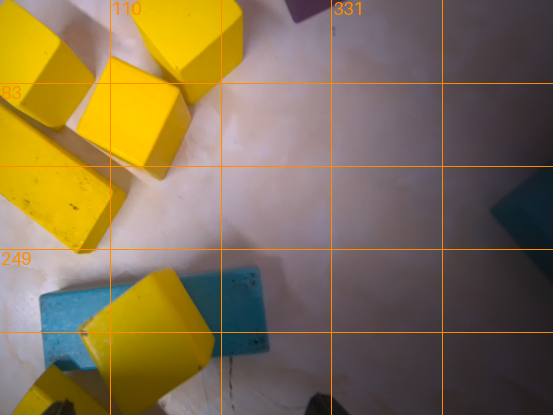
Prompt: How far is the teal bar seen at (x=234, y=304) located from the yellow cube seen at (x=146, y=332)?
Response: Roughly 0.04 m

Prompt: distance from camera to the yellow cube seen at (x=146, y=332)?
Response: Roughly 0.09 m

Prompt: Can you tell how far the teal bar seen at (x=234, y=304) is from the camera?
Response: Roughly 0.12 m

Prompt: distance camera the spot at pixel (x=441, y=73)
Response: Roughly 0.16 m

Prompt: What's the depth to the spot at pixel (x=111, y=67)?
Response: Roughly 0.11 m

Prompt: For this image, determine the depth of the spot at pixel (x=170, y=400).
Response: Roughly 0.13 m

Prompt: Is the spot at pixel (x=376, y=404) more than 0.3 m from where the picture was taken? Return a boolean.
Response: False

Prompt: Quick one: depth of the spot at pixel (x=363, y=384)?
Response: Roughly 0.14 m

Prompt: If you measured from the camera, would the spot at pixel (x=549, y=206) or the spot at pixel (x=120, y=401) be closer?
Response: The spot at pixel (x=120, y=401)

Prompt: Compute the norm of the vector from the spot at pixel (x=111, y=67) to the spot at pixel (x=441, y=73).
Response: Roughly 0.13 m

